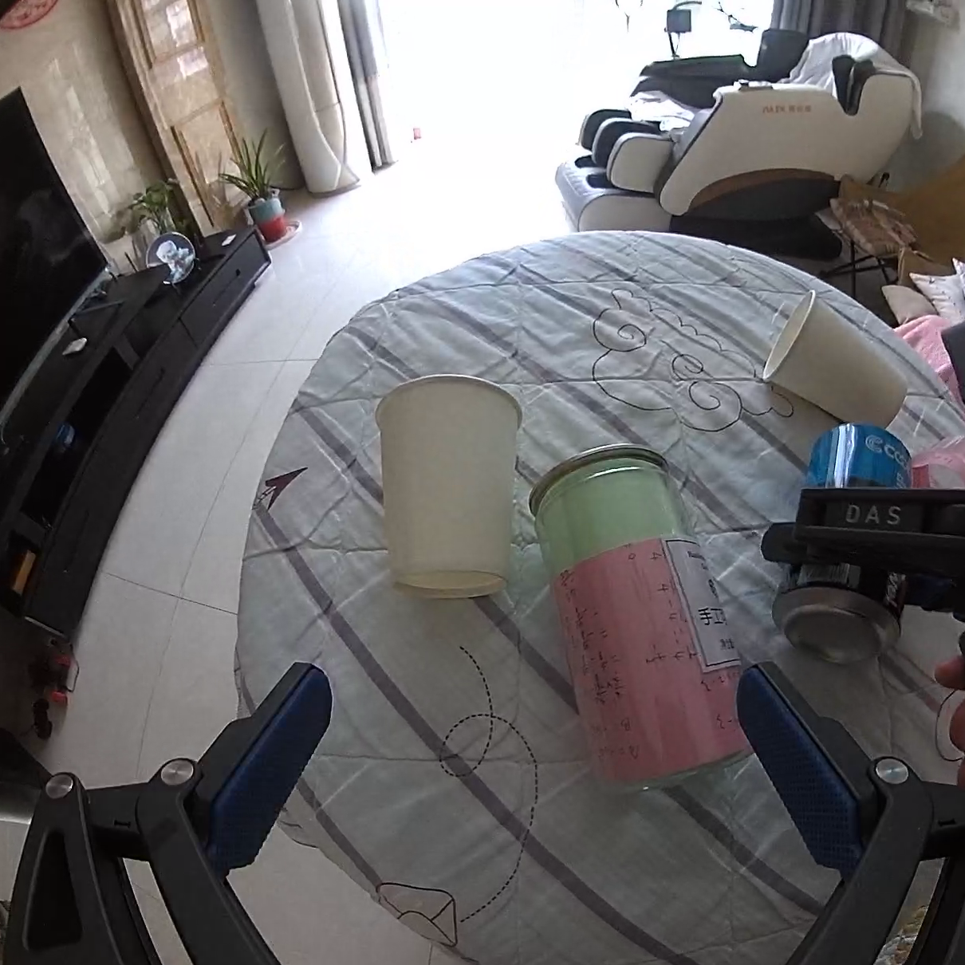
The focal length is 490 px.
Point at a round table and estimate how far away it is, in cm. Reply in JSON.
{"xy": [462, 838], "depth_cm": 18.4}
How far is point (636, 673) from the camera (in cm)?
16.2
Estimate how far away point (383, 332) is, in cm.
32.8
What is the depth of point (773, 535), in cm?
21.4
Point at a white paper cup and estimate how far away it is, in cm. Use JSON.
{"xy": [450, 499], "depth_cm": 20.2}
